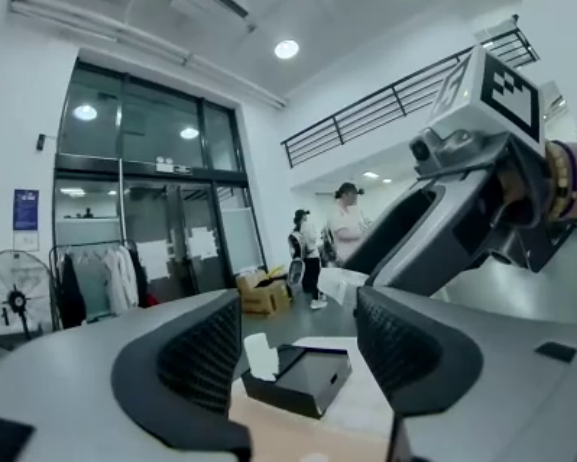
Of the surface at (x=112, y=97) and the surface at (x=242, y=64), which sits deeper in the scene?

surface at (x=242, y=64)

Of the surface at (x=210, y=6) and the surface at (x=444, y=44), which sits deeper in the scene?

surface at (x=444, y=44)

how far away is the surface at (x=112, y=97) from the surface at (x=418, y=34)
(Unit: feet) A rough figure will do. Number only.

22

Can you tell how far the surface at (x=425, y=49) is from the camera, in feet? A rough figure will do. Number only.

11

